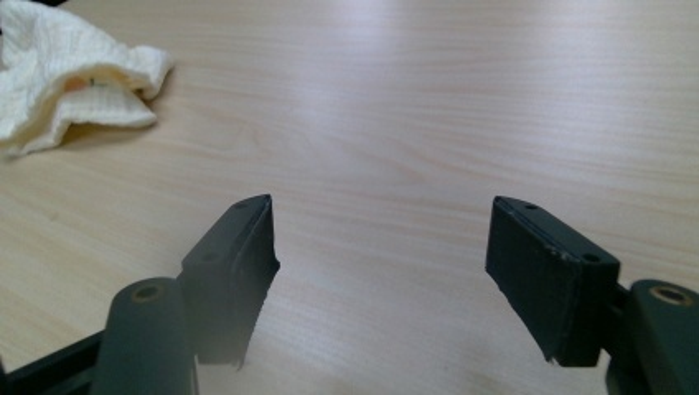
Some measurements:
Camera-to-spot at pixel 299,371 range? (in cm) Number only. -> 13.8
what depth is the spot at pixel 401,277 at
(in cm) Number only. -> 15.7
Estimate depth: the spot at pixel 328,274. (in cm) Number only. -> 16.3
In this image, is the spot at pixel 447,213 over 40cm away from the camera? -> no
camera to the spot at pixel 114,160 distance pls
(in cm) Number only. -> 24.4
What's the depth to the spot at pixel 213,180? (in cm) Number only. -> 21.5
need distance the spot at pixel 401,277 to the spot at pixel 328,274
(in cm) Number only. -> 3.3
